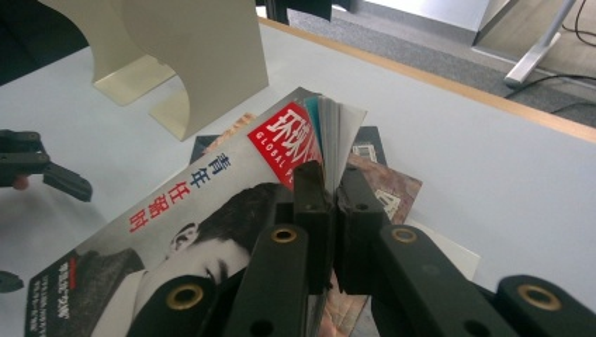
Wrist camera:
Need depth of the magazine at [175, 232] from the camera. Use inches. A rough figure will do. approximately 9 in
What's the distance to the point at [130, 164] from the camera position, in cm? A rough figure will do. approximately 33 cm
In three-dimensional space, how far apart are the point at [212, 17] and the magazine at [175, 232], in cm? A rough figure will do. approximately 21 cm
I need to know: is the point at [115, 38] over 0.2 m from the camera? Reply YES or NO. YES
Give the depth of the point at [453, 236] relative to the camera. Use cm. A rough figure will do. approximately 25 cm
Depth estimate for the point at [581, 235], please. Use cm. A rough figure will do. approximately 24 cm
